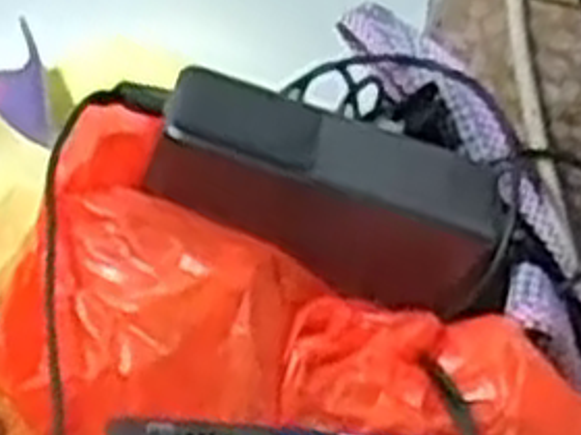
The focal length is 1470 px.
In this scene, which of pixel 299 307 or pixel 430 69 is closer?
pixel 299 307

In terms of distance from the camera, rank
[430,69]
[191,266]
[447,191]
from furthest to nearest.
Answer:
1. [430,69]
2. [447,191]
3. [191,266]

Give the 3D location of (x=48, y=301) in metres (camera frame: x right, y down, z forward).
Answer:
(-0.084, 0.029, 0.504)

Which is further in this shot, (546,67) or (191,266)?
(546,67)

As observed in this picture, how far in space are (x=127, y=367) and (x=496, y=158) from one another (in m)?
0.19

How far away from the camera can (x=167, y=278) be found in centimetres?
50.3

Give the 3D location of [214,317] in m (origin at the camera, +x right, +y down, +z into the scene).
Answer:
(-0.026, 0.034, 0.501)

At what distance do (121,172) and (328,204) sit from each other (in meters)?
0.08

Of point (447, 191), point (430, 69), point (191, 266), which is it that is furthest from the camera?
point (430, 69)

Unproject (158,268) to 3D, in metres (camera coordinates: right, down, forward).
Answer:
(-0.046, 0.018, 0.506)

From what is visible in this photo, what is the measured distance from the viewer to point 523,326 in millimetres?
537

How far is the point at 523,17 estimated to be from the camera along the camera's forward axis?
1.942 ft

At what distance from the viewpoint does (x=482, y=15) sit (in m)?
0.61

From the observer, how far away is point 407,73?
630 mm

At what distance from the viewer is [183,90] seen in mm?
559

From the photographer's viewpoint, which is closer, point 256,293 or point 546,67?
point 256,293

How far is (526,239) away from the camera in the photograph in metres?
0.61

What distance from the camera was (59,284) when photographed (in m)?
0.51

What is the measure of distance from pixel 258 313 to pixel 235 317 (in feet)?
0.04

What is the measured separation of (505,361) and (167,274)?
0.12 metres

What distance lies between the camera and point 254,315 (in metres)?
0.51

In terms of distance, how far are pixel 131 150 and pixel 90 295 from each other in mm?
80

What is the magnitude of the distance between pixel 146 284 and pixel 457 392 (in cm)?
11.2
